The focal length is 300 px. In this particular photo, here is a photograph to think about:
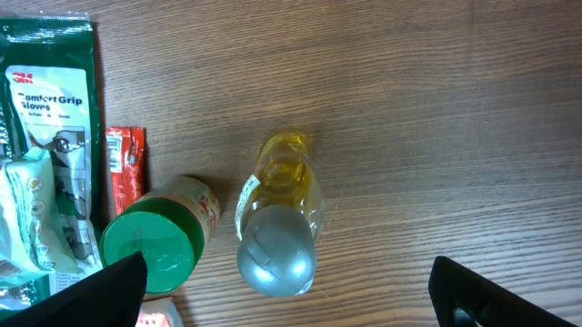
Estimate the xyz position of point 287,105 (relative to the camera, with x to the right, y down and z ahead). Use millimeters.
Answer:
(0, -50, 260)

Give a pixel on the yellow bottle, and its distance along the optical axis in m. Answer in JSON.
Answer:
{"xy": [283, 196], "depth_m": 0.139}

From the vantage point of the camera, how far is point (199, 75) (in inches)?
10.02

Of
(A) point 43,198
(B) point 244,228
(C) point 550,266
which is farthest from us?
(C) point 550,266

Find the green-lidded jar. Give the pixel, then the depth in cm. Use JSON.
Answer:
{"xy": [155, 245], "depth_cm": 20.1}

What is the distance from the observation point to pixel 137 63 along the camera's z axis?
0.25 meters

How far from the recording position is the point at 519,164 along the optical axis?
10.65 inches

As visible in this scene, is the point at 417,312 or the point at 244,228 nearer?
the point at 244,228

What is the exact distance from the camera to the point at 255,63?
9.89 inches

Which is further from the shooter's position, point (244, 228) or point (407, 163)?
point (407, 163)

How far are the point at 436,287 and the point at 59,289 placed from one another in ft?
1.15

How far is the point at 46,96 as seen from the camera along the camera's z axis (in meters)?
0.24

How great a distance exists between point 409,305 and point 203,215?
0.24 metres

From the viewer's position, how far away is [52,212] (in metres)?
0.26

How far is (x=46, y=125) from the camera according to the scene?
25.1 centimetres

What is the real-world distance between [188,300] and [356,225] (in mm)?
192

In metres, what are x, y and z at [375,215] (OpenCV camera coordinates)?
(0.084, 0.051, 0.285)

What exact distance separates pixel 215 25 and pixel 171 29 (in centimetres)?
3.7

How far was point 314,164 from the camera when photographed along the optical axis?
27.2 cm
